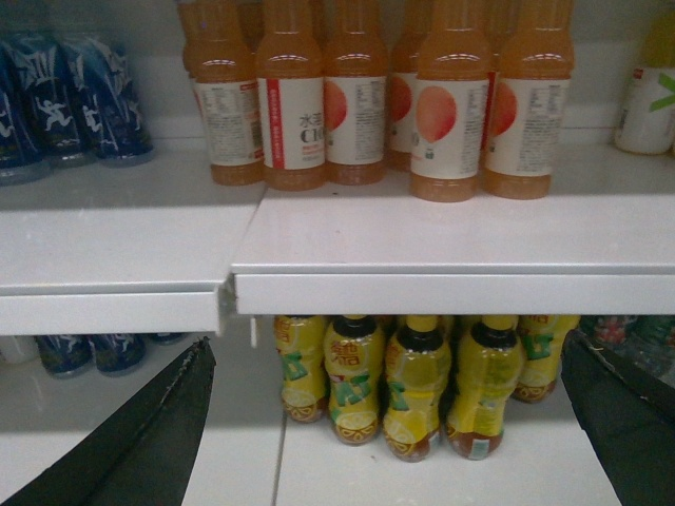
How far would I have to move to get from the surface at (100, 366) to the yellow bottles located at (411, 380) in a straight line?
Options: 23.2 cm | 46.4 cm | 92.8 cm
46.4 cm
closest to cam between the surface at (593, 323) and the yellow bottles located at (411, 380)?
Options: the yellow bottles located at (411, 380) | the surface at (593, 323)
the yellow bottles located at (411, 380)
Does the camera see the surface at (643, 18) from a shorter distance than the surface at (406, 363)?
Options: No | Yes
No
